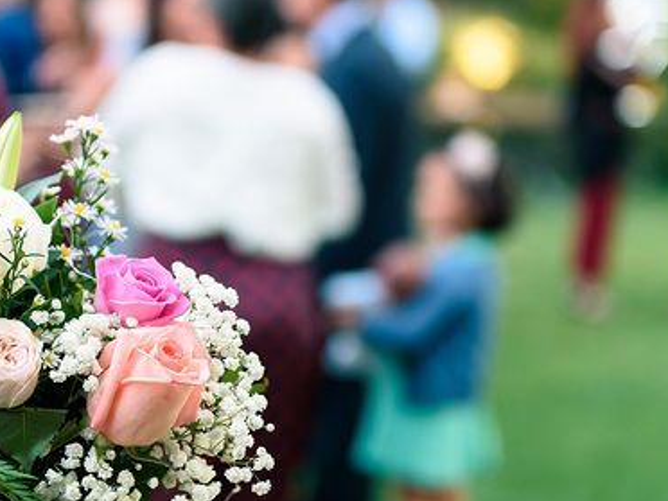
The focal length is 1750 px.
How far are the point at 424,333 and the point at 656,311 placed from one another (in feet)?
21.7

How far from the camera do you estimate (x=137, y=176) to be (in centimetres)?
433

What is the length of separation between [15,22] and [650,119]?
12.6 m

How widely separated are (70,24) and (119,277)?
6.74 m

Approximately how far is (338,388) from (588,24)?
17.4 ft

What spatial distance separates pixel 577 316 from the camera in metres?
11.0

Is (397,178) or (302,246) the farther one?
(397,178)

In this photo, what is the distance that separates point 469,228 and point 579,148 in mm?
6150

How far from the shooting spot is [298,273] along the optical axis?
4.40 metres

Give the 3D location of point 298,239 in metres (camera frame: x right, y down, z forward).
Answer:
(-0.09, -0.03, 4.38)

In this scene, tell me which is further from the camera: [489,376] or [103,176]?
[489,376]

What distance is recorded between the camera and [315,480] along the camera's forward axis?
5.90 metres

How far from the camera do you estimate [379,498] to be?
7.01 m

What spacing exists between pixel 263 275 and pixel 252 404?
7.64ft

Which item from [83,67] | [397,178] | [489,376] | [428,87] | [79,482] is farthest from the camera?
[428,87]

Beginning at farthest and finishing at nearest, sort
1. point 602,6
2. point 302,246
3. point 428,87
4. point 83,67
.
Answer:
point 428,87
point 602,6
point 83,67
point 302,246

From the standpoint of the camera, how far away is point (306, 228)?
173 inches

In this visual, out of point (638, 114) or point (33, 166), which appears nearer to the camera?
point (33, 166)

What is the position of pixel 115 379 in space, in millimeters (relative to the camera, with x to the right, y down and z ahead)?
(-232, 138, 1860)

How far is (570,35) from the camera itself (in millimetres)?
10846

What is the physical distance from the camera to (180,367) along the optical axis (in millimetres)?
1887

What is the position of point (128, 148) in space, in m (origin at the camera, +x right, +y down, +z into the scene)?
(-0.51, -0.25, 4.30)

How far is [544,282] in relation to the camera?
12377 millimetres
